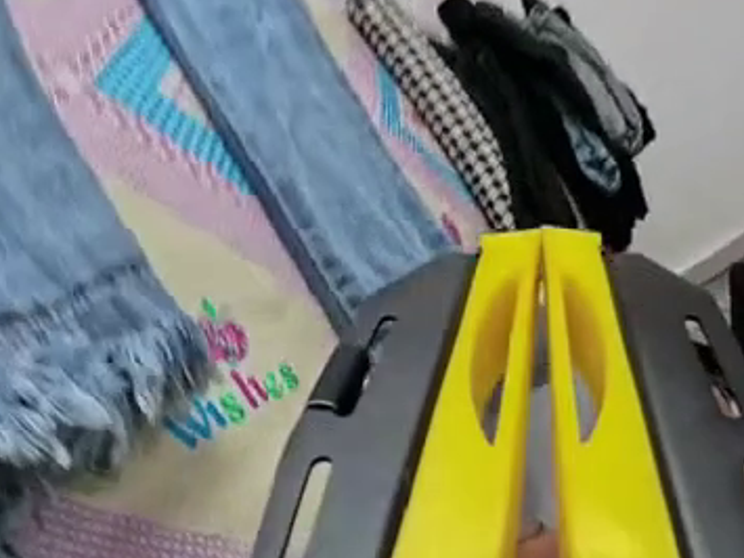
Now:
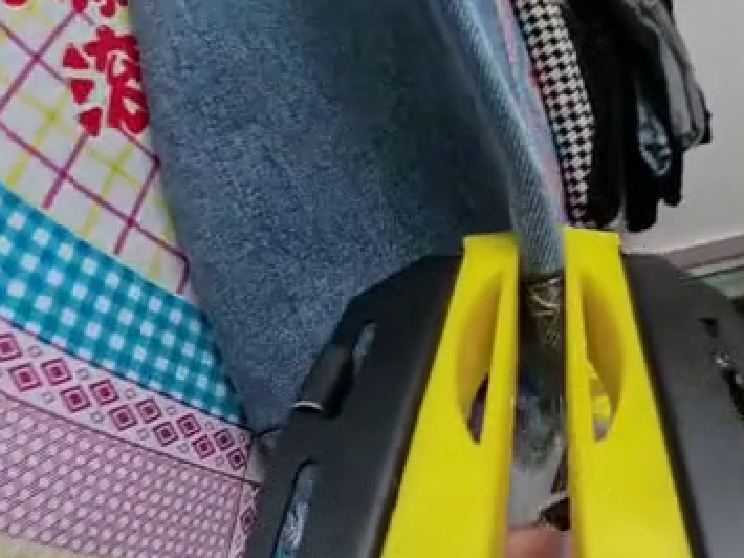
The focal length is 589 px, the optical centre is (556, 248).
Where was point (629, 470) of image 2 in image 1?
moved
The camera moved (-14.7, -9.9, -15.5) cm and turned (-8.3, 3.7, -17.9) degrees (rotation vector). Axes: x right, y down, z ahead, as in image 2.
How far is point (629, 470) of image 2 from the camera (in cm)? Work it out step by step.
In image 1: it moved, so can't triangulate
Depth by eye ≈ 7.6 cm
